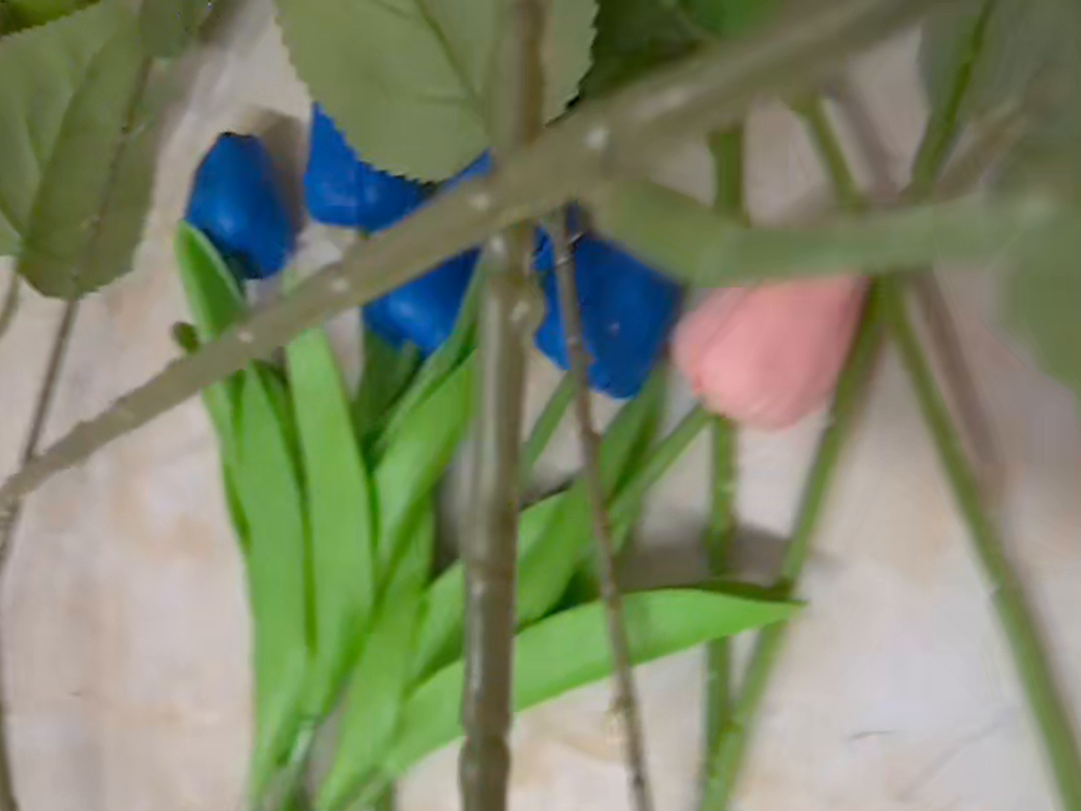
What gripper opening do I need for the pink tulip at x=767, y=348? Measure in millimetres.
approx. 37 millimetres
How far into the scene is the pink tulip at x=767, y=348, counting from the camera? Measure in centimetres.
approx. 21.8 centimetres
